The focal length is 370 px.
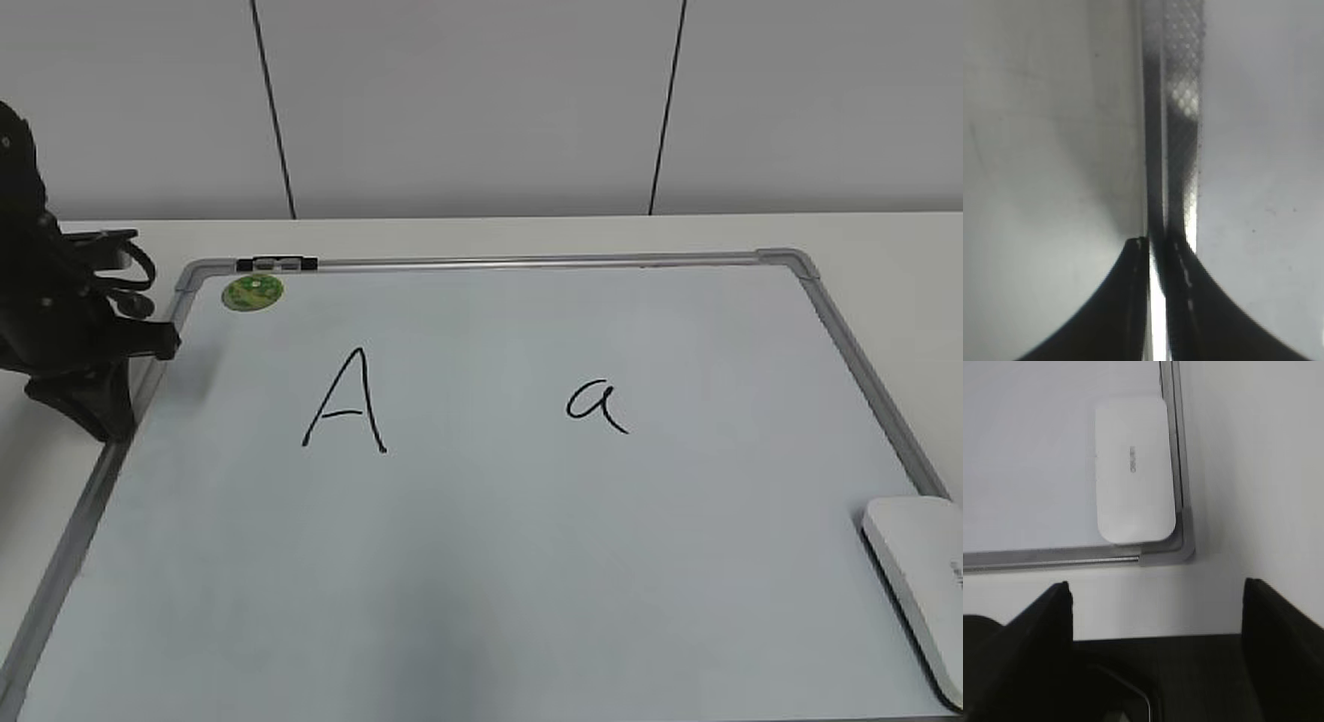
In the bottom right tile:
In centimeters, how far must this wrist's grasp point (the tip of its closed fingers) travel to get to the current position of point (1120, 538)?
17.9

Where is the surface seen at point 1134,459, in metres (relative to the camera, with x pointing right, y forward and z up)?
(-0.008, 0.320, 0.071)

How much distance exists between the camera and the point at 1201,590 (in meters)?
0.306

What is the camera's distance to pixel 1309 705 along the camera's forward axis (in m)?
0.073

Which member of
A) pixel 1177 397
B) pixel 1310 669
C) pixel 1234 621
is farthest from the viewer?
pixel 1177 397

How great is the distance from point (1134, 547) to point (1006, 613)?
120 mm

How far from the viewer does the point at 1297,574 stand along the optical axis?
0.304 m

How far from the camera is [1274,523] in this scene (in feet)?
1.038

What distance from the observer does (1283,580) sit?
0.304 meters

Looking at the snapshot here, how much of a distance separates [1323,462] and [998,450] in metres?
0.301

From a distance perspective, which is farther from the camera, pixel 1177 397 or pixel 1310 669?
pixel 1177 397

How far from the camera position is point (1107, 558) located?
311mm

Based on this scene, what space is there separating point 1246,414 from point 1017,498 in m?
0.229

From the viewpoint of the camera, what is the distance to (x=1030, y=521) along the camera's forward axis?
33.2 centimetres

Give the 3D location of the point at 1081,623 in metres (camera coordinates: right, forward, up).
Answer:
(-0.051, 0.308, -0.067)

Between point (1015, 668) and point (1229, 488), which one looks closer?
point (1015, 668)

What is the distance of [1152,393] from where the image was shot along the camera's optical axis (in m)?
0.355

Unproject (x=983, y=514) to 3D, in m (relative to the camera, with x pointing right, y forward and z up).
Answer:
(-0.142, 0.337, 0.024)

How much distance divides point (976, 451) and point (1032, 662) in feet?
1.047

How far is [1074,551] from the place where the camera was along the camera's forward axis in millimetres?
319

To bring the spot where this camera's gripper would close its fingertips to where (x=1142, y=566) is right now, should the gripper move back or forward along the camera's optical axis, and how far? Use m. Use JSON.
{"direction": "forward", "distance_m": 0.188}

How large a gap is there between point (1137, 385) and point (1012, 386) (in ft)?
0.418

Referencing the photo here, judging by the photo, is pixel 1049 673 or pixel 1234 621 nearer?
pixel 1049 673

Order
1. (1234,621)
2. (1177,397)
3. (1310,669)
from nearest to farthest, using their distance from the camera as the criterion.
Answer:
(1310,669)
(1234,621)
(1177,397)

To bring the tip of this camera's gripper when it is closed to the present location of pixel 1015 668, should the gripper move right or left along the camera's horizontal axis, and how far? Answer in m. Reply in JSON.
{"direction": "left", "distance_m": 0.030}

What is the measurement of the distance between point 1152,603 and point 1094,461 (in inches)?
5.53

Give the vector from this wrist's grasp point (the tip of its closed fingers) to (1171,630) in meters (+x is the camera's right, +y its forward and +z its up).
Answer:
(0.019, 0.179, -0.051)
